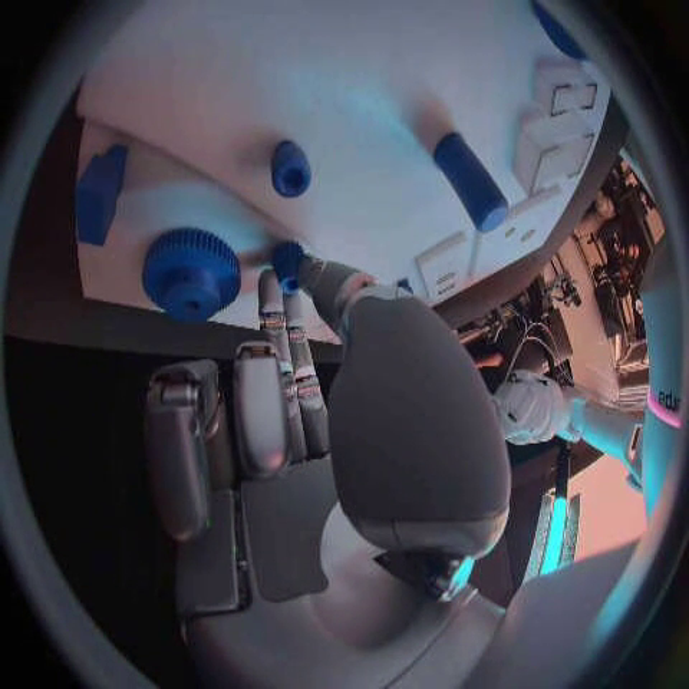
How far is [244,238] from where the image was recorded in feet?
0.314

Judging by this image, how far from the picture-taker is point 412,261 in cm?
16.9

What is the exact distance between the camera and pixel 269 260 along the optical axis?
0.117 metres

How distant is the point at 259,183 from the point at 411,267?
154 millimetres

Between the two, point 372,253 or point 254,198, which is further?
point 372,253

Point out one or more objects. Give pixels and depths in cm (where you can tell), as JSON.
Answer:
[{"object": "blue gear", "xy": [188, 272], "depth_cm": 8.2}, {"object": "small blue peg", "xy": [289, 261]}]

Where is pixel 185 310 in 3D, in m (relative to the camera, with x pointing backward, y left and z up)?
(-0.097, 0.095, 0.017)

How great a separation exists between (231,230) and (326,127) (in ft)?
0.211

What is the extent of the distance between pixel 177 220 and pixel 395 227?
129 millimetres

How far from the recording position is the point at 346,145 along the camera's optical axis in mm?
62

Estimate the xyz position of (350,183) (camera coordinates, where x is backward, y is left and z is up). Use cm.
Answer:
(-7.9, -0.5, 6.0)

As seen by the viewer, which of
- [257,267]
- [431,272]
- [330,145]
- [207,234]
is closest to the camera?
[330,145]

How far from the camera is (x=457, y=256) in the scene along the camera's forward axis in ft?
0.548

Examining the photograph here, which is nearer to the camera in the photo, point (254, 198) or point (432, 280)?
point (254, 198)

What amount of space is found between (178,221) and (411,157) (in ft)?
0.373

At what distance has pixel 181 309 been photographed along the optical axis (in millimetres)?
95

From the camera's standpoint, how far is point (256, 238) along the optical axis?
9.9 centimetres

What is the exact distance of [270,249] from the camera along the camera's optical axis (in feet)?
0.359
